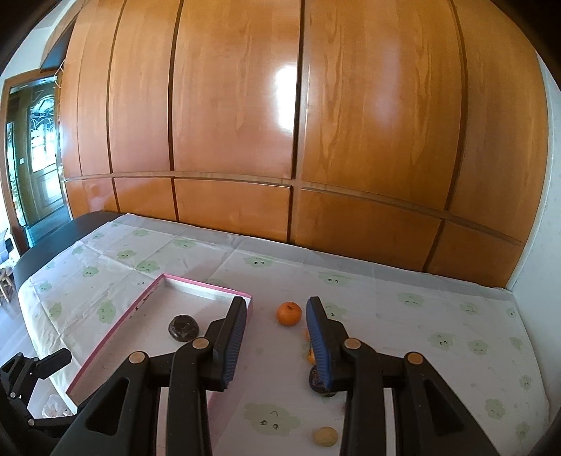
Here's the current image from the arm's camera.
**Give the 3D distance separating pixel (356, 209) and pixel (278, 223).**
It comes to 20.5 centimetres.

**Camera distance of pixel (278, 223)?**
56.8 centimetres, roughly.

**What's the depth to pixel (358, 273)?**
Looks like 46.8 centimetres.

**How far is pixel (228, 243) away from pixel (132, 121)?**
My estimate is 57.5 centimetres.

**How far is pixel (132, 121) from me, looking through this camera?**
That's 53.9 centimetres.

